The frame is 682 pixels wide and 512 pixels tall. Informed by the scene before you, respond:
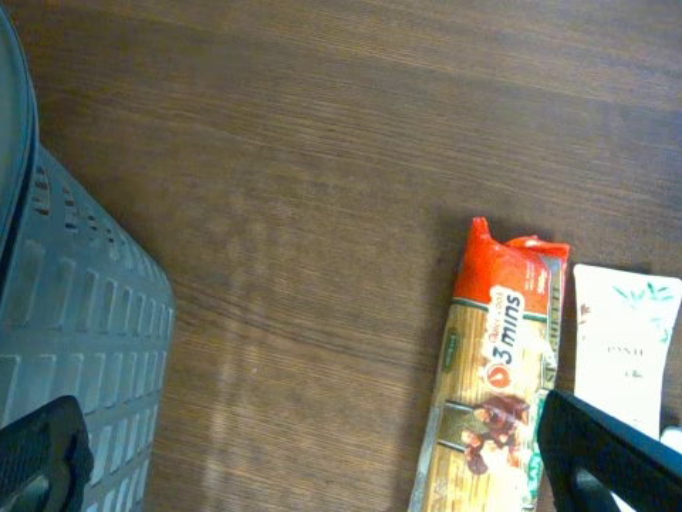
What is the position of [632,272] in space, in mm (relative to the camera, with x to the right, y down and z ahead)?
(240, 14, 391)

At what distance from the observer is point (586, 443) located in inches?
3.25

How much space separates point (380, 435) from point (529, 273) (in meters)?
0.166

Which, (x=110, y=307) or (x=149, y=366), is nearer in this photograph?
(x=110, y=307)

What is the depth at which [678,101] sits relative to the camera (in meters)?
0.428

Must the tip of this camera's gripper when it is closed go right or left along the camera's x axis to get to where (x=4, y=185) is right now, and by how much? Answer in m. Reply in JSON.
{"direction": "left", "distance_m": 0.082}

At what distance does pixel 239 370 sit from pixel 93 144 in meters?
0.248

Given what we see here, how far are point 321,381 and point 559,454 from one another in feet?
0.951

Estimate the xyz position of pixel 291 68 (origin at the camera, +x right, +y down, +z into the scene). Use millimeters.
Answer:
(-47, -176, 432)

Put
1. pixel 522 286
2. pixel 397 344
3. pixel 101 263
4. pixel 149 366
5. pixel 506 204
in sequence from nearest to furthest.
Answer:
pixel 101 263 → pixel 149 366 → pixel 522 286 → pixel 397 344 → pixel 506 204

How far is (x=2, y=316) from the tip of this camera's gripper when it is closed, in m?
0.097

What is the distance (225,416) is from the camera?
0.360 metres

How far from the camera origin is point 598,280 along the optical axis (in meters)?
0.375

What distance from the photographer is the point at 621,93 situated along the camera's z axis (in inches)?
16.92

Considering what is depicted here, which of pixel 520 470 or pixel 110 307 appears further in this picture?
pixel 520 470

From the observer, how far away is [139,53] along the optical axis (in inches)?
17.14

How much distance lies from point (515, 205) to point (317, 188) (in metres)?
0.170

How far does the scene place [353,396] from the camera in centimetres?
36.6

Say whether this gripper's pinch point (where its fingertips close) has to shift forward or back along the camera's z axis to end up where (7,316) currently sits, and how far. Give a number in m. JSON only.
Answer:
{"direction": "forward", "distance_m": 0.042}

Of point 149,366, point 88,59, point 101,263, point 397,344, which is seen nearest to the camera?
point 101,263

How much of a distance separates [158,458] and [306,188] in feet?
0.823

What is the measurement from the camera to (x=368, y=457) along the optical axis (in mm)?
356

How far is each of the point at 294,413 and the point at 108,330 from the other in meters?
0.180

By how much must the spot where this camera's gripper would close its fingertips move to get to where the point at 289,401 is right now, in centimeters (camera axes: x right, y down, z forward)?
(-3.5, 8.2, 26.9)

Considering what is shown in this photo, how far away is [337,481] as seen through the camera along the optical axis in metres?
0.351

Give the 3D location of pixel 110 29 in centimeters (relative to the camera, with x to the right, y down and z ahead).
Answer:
(-22.9, -22.5, 44.2)

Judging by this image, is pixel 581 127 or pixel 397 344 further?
pixel 581 127
